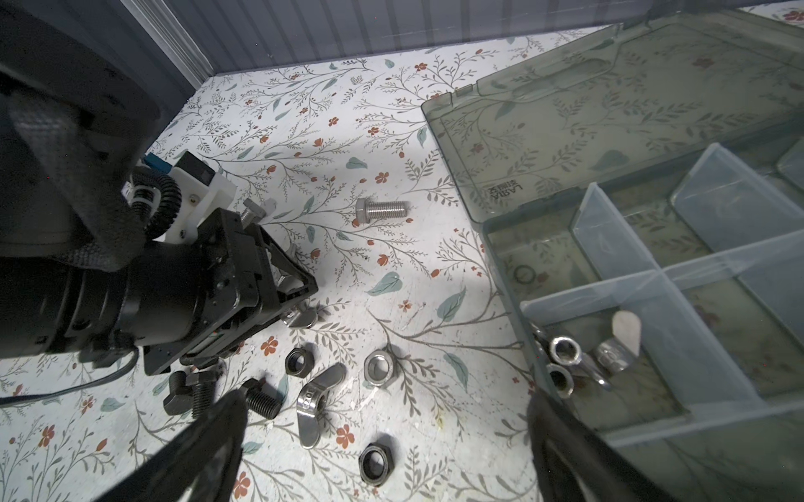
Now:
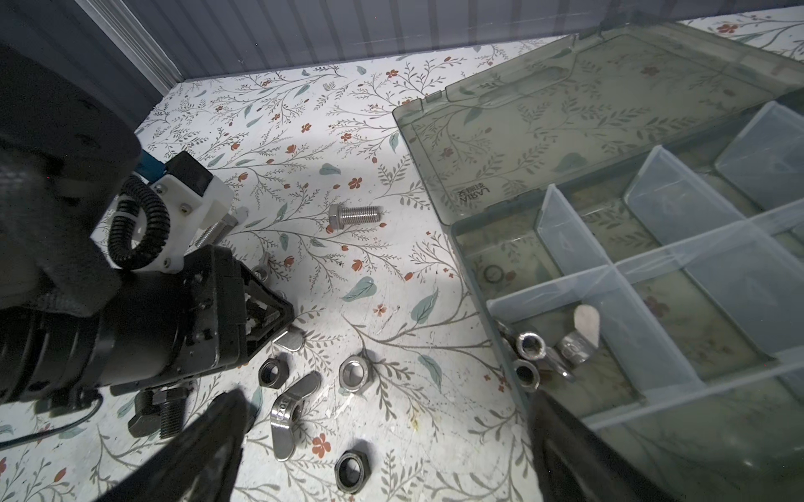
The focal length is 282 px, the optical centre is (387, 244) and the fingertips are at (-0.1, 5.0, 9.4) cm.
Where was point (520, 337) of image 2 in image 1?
[554, 341]
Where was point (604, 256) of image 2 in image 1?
[650, 260]
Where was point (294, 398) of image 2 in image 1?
[320, 388]
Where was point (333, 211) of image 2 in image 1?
[360, 205]
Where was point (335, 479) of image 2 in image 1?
[358, 470]
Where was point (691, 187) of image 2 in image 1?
[750, 189]
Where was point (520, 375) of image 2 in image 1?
[554, 381]
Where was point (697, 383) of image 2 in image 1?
[756, 401]
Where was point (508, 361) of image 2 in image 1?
[541, 365]
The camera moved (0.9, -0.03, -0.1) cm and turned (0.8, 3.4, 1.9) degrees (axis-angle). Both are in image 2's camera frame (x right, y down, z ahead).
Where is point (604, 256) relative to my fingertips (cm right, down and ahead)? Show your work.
Same point in image 1: (650, 260)
Lens distortion: small
Corrected for the turn = (650, 260) rotated by (-0.8, -3.4, -1.9) degrees = (621, 255)
Disparity in x = 621 - 604 = 17 px
Pixels from centre = 621 - 387 = 234 px
Depth = (focal length · move right - pixels from centre · move ahead) / disparity = (282 · 0.9 - 234 · (-0.1)) / 17 = (253.8 - (-23.4)) / 17 = 277.2 / 17 = 16.3 cm
Right of the camera = (x - centre x) · depth / focal length = (604 - 387) · 16.3 / 282 = 12.5 cm
Down from the camera = (y - centre y) · depth / focal length = (256 - 244) · 16.3 / 282 = 0.7 cm
From the fingertips = (right, down, depth) - fingertips = (12.5, 0.7, 16.3) - (-0.1, 5.0, 9.4) = (12.6, -4.3, 6.9) cm
If I closed now, would that point be between the fingertips? no
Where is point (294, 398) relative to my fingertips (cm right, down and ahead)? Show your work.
Same point in image 1: (320, 388)
Lens distortion: small, but non-square pixels can throw off triangulation
Estimated depth ≈ 21.6 cm
Right of the camera ≈ -7.1 cm
Down from the camera ≈ 11.1 cm
From the fingertips = (right, down, depth) - fingertips = (-7.1, 11.1, 21.6) - (-0.1, 5.0, 9.4) = (-7.0, 6.1, 12.2) cm
If I closed now, would that point be between the fingertips? no
